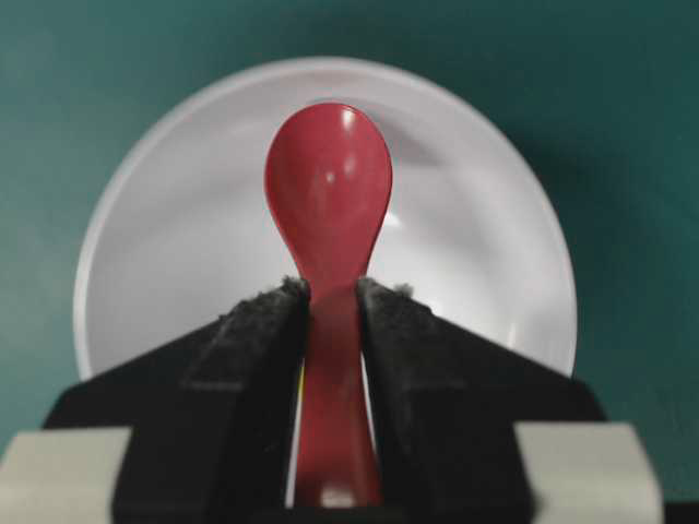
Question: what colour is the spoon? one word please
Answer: red

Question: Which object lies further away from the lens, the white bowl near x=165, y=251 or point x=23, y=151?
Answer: point x=23, y=151

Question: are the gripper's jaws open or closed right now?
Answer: the jaws are closed around the spoon.

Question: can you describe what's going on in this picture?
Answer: a gripper with dark fingers is holding a shiny spoon above a round white dish. the dish sits on a plain green surface, and there's a bit of something yellow peeking out near the spoon's handle.

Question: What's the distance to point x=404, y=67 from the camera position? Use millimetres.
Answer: 278 millimeters

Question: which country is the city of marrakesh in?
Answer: marrakesh is in morocco.

